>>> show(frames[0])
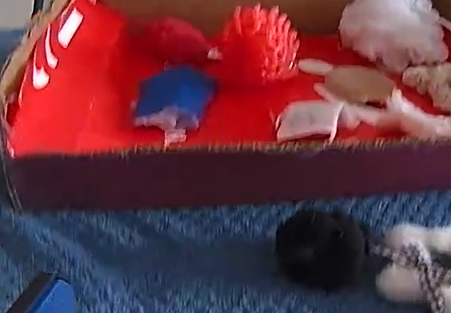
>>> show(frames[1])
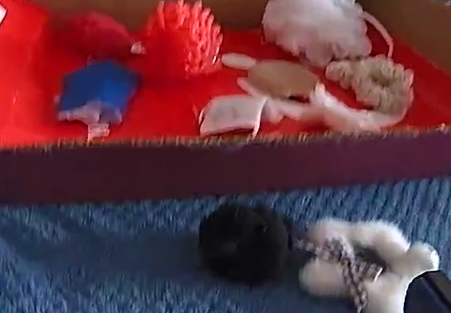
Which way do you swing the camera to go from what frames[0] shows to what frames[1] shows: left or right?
right
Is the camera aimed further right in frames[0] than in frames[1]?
no
